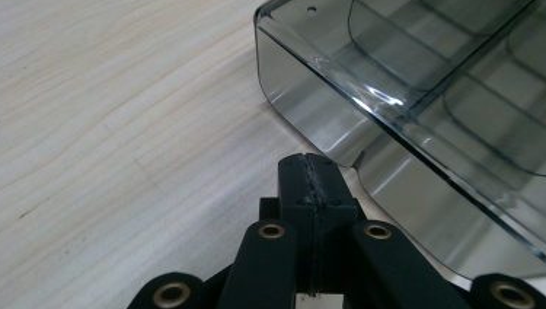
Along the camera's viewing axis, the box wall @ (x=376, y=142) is 147 mm out.
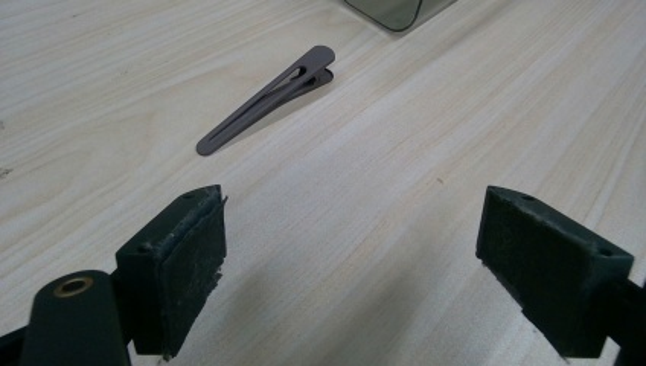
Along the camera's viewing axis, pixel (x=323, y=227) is 130 mm out.
